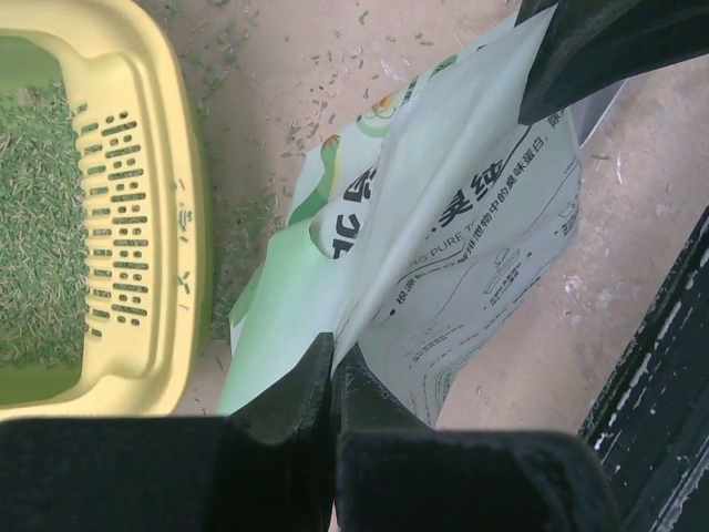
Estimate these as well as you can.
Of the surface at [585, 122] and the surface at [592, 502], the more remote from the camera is the surface at [585, 122].
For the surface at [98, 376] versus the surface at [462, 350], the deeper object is the surface at [98, 376].
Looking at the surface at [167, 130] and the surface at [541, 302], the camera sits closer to the surface at [167, 130].
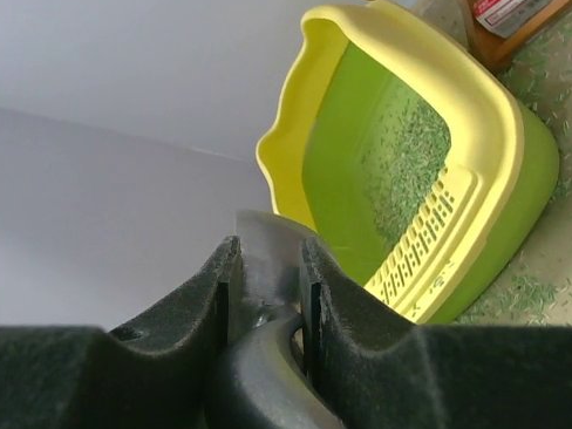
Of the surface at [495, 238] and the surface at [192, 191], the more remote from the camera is the surface at [192, 191].
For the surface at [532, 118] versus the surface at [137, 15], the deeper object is the surface at [137, 15].
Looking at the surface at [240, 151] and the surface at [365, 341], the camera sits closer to the surface at [365, 341].
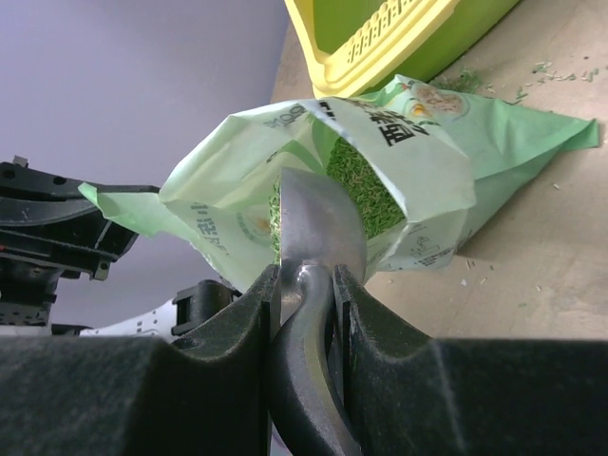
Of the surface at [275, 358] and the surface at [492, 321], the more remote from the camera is the surface at [492, 321].
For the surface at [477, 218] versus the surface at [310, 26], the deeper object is the surface at [310, 26].
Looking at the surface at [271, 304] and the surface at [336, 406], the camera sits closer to the surface at [336, 406].
